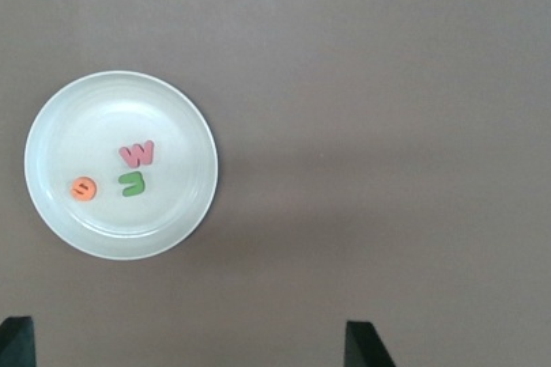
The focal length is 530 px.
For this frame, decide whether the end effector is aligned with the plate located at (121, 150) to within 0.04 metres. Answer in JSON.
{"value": false}

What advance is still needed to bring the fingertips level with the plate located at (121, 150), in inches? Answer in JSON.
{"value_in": 15.5}

